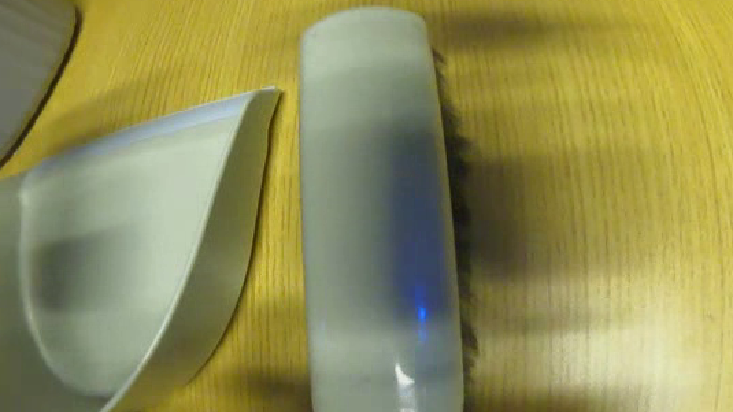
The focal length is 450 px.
Query: Now find how far the surface at 592,62 is from the surface at 306,6. I need it in meters.
Result: That's roughly 0.118 m.
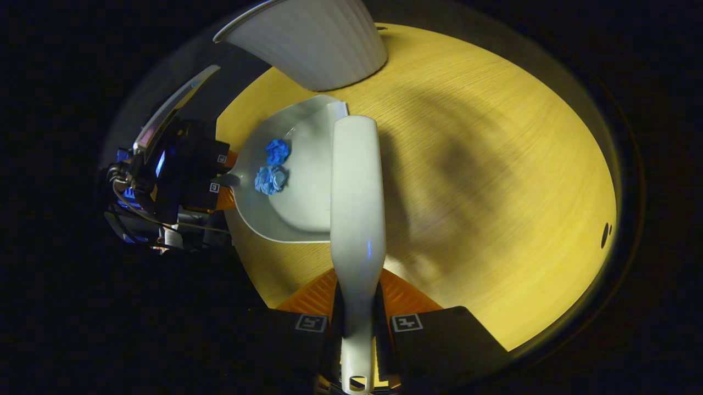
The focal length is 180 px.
Query: Now find how far the surface at 446,151 is from the surface at 369,98. I need it in meters.
Result: That's roughly 0.121 m.
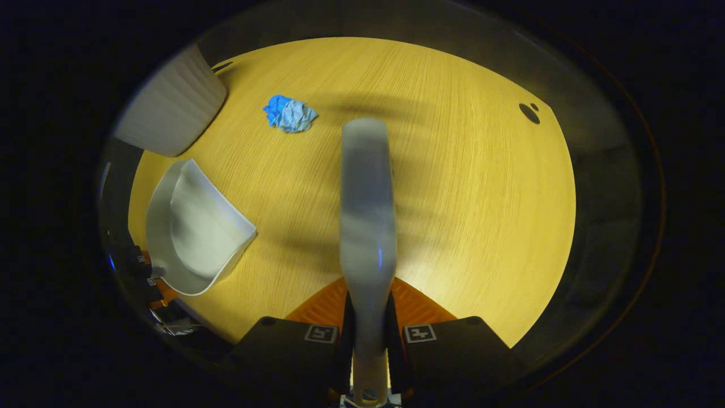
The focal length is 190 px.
Query: Now find how far the surface at 351,199 is from the surface at 243,198. I need it in meters.
Result: That's roughly 0.157 m.
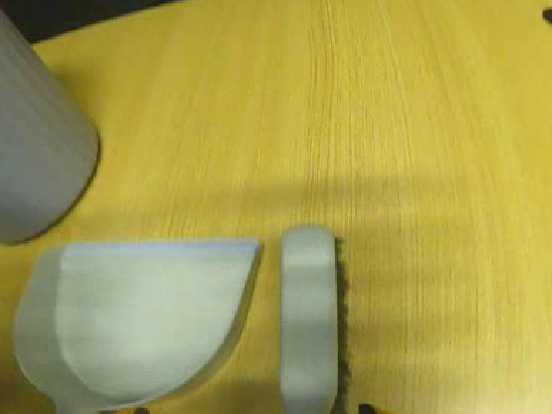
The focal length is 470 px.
Query: Now find how far the surface at 407,80 is from the surface at 237,189. I need it in meters.
Result: That's roughly 0.203 m.
